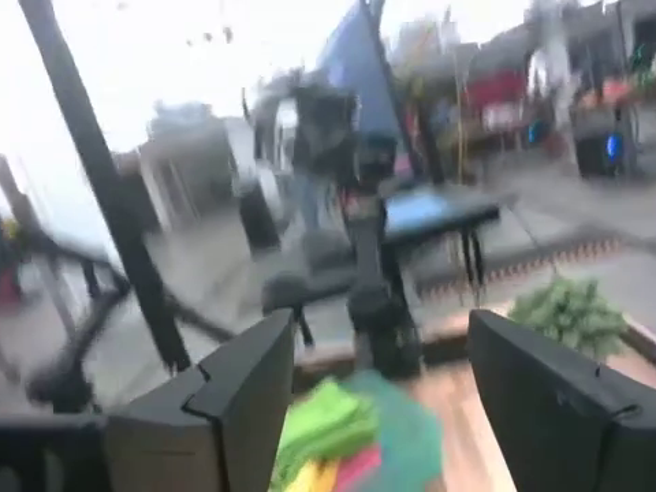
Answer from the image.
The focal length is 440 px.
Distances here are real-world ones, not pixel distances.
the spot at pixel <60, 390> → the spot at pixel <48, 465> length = 913 millimeters.
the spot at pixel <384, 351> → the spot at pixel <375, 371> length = 39 millimeters.
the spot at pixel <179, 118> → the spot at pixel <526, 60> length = 3130 millimeters.
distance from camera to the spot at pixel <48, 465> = 37 millimeters.
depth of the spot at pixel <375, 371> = 764 millimeters.
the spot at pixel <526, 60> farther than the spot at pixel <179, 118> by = 583 millimeters.
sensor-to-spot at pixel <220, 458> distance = 60 millimeters.
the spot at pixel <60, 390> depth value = 793 millimeters.
